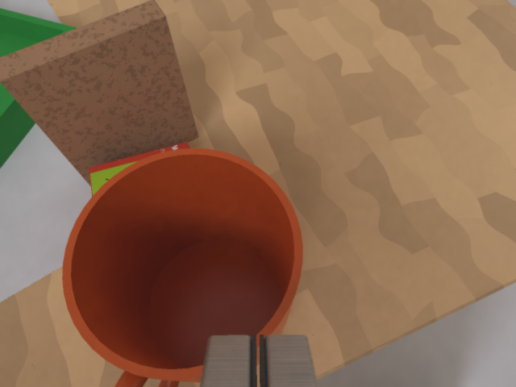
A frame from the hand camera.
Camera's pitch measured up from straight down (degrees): 27
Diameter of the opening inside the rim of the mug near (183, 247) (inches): 3.6
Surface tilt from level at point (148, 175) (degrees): 90
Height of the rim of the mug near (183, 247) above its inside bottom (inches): 4.3
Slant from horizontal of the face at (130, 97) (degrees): 90
